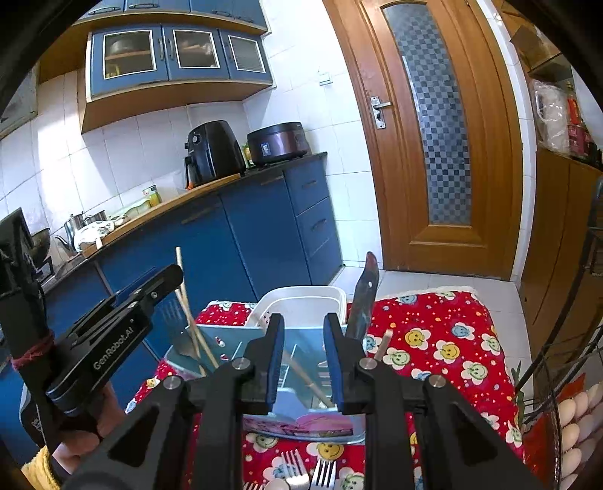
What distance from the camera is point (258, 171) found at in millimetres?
873

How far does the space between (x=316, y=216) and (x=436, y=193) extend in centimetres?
68.1

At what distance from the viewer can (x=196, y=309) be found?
2.284 feet

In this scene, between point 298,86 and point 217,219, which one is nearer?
point 217,219

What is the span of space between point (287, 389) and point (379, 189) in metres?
1.24

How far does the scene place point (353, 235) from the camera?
1.47 m

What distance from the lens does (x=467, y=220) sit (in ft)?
3.29

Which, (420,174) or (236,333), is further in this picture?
(420,174)

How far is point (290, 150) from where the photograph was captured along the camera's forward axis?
1.08 meters

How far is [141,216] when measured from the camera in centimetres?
50.0

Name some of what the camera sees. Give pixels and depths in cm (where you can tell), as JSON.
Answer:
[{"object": "short pale stick", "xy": [383, 345]}, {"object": "dark-bladed kitchen knife", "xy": [364, 298], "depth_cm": 15.9}, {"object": "pale blue plastic utensil caddy", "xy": [241, 341]}, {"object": "white rectangular plastic tub", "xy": [302, 302], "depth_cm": 35.8}]

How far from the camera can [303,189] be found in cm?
115.2

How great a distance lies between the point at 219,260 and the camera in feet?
2.51

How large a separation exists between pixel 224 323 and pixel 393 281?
113.6 centimetres

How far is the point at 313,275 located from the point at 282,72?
128.5cm

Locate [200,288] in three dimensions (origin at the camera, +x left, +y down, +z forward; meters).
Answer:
(0.337, 0.088, 0.709)

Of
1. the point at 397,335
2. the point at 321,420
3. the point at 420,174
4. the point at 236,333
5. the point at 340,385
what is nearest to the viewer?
the point at 340,385

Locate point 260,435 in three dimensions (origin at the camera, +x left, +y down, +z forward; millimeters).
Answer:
(50, 204, 213)
